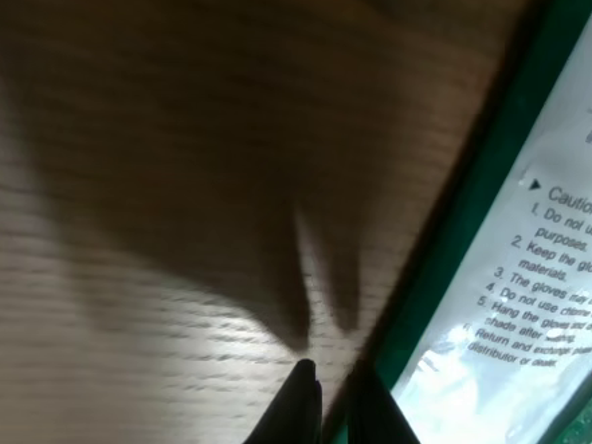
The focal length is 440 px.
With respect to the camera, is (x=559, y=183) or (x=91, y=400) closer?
(x=559, y=183)

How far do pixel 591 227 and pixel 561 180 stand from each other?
0.012 metres

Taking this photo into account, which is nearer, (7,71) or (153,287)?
(7,71)

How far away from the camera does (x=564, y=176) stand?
72mm

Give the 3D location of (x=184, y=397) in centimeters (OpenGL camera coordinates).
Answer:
(-2.6, -4.1, -10.4)

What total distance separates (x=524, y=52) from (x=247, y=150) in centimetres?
5.2

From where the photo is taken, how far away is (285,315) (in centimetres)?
9.6

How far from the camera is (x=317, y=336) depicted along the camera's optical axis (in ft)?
0.329

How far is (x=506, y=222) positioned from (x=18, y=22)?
83 mm

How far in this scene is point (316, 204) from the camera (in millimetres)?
84

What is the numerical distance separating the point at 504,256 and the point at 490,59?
36mm

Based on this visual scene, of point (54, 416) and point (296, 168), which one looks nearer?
point (296, 168)

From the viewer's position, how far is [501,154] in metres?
0.075

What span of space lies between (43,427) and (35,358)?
21 mm

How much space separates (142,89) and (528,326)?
0.084m

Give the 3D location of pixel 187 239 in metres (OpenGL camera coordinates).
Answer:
(-0.020, -0.003, -0.084)

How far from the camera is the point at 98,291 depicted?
8.7cm

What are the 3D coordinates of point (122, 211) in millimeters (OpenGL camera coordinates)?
(-30, 2, -80)

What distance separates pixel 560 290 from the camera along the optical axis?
81mm

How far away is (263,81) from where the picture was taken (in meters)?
0.072

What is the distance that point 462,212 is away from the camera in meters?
0.082
